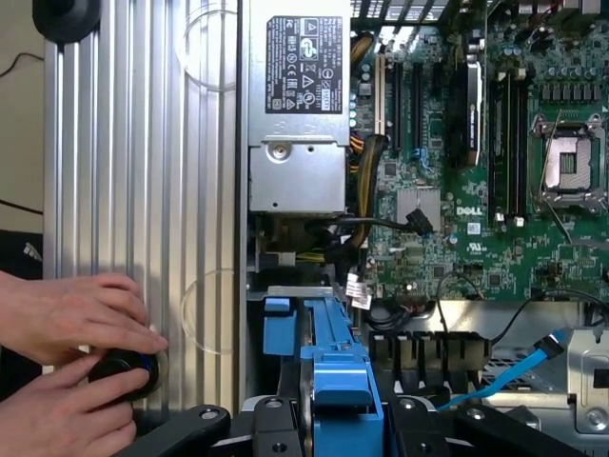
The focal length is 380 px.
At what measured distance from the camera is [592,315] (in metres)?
0.403

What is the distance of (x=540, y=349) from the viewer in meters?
0.278

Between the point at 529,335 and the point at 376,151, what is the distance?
0.896 feet

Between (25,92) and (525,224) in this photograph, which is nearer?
(525,224)

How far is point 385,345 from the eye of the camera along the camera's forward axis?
0.321 meters

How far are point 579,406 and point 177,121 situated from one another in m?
0.474

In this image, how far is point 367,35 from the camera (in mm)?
330

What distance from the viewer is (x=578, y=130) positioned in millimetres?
385

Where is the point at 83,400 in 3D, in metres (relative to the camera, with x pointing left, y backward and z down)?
(0.195, -0.328, 0.148)

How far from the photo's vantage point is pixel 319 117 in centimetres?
24.6

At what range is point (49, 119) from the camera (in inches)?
16.67

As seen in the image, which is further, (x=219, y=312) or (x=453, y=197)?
(x=219, y=312)

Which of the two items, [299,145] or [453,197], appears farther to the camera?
[453,197]

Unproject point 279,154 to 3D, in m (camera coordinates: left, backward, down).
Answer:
(0.016, -0.249, -0.052)

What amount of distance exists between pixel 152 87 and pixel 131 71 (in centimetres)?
3.0

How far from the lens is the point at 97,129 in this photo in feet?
1.390

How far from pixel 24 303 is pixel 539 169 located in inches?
20.42
